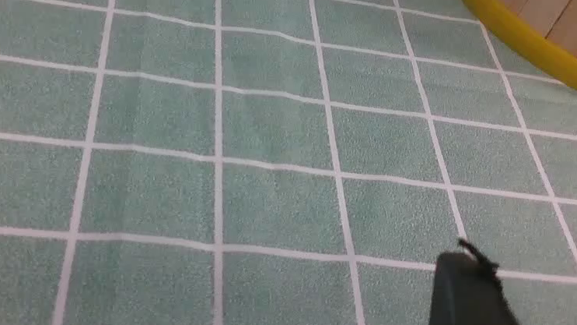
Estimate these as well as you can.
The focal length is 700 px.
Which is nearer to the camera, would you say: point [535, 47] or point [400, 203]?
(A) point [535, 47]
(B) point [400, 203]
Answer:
B
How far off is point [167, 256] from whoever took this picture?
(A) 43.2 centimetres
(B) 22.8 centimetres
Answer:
B
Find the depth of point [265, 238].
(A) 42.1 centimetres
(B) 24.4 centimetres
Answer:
B
